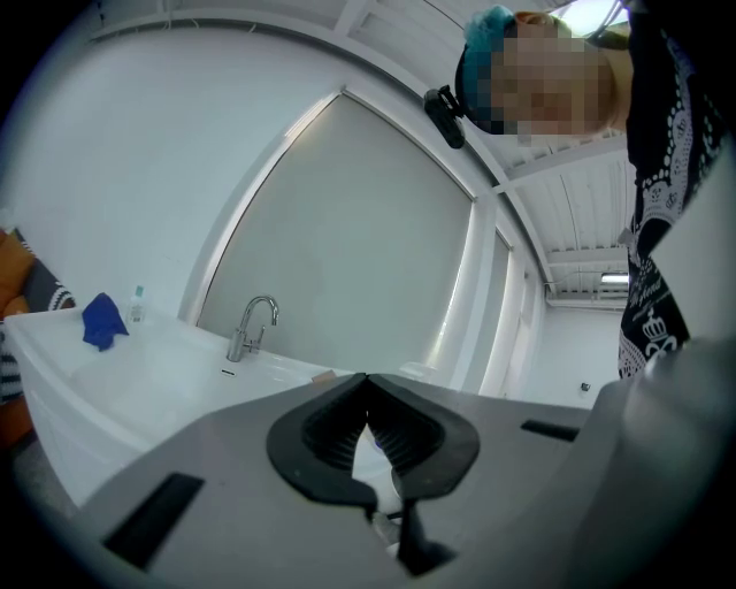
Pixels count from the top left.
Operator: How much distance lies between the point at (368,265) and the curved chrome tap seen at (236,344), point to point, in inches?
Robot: 30 inches
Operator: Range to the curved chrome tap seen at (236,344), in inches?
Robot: 19 inches
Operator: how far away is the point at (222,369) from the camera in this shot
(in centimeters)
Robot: 43 centimeters
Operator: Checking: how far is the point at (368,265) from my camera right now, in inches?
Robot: 40 inches
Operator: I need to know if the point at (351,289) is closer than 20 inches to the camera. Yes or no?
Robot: no
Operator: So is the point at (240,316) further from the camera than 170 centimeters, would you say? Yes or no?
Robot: no
